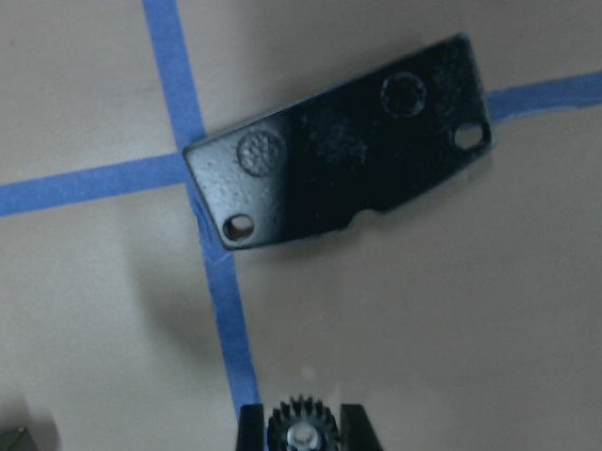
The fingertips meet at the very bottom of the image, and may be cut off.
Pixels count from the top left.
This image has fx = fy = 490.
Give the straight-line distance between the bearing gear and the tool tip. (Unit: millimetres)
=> 14
